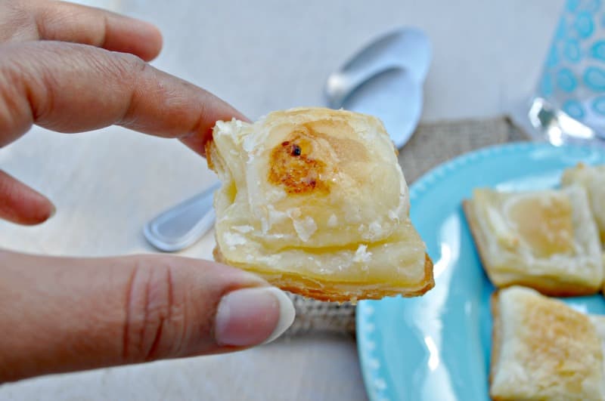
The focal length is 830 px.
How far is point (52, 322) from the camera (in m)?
0.155
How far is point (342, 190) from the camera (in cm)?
17.8
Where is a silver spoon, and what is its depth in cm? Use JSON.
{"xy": [345, 89], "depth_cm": 31.3}
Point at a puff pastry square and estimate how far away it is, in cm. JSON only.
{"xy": [318, 205], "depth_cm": 17.7}
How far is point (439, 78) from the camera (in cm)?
33.7
